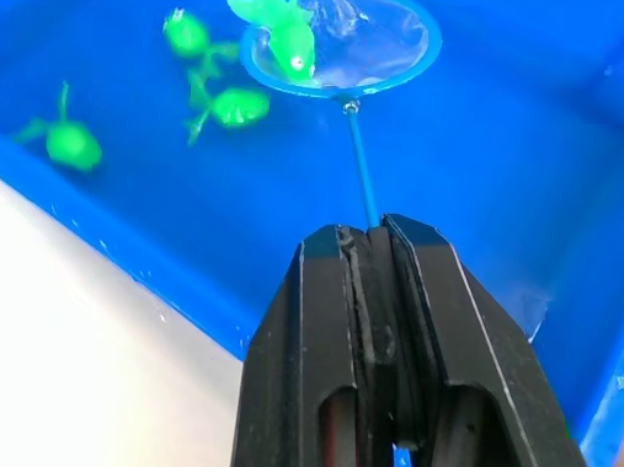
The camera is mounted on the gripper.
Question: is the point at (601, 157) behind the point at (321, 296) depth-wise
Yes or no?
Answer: yes

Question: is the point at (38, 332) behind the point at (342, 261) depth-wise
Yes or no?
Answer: yes

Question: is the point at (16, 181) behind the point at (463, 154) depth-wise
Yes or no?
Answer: no

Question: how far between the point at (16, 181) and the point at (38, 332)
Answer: I'd say 7.1 centimeters.

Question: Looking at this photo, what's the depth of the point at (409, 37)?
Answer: Roughly 18.5 centimeters from the viewpoint.

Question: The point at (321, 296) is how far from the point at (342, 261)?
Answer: Looks like 0.9 centimeters.

